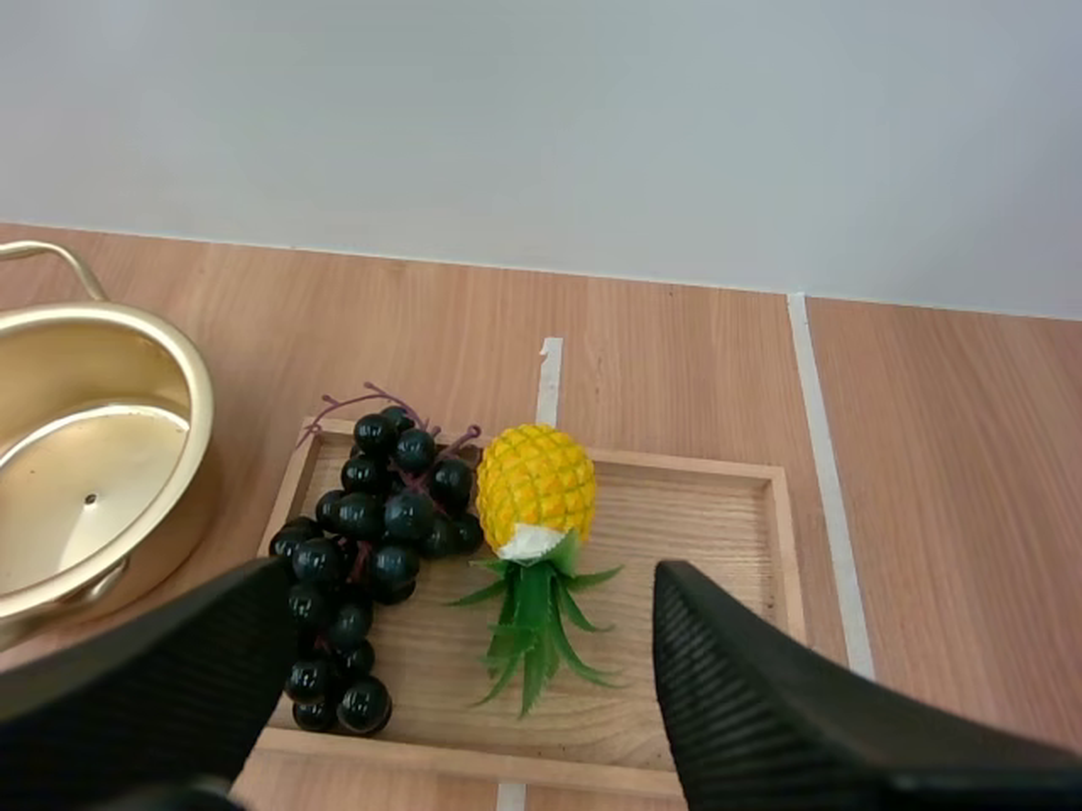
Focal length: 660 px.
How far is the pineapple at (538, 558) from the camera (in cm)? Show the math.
Actual size ≈ 12.8 cm
Edges: (529, 709), (546, 425)
Apparent size = √((546 − 529)² + (709 − 425)²) = 285 px
Distance from the camera = focal length × actual size ÷ apparent size = 660 × 12.8 ÷ 285 = 29.6 cm
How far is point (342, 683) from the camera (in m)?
0.272
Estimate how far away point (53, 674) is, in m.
0.070
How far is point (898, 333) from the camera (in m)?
0.439
